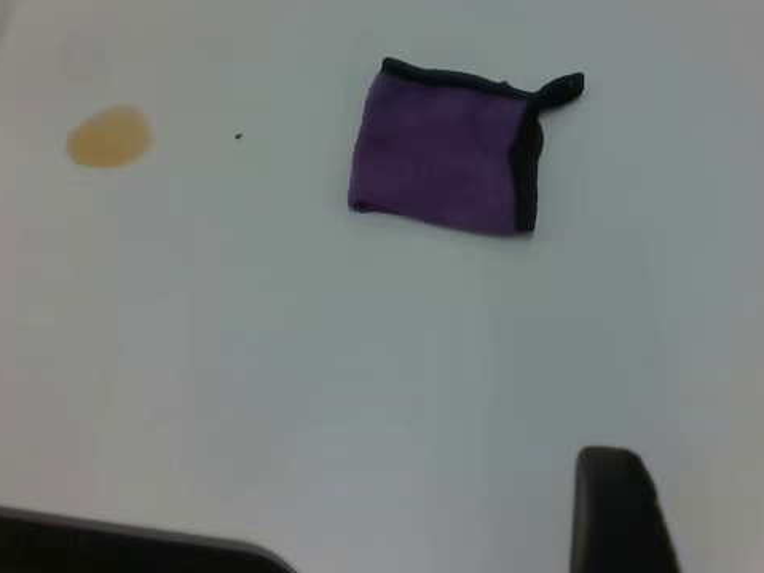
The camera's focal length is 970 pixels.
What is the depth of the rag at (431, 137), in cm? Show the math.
Actual size ≈ 11.0 cm
Edges: (361, 127), (539, 154)
Size in pixels = √((539 - 361)² + (154 - 127)²) = 180 px
Depth = focal length × actual size / size in pixels = 970 × 11.0 / 180 = 59.3 cm
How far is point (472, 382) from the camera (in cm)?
51.3
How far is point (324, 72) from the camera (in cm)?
62.9
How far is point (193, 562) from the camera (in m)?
0.460
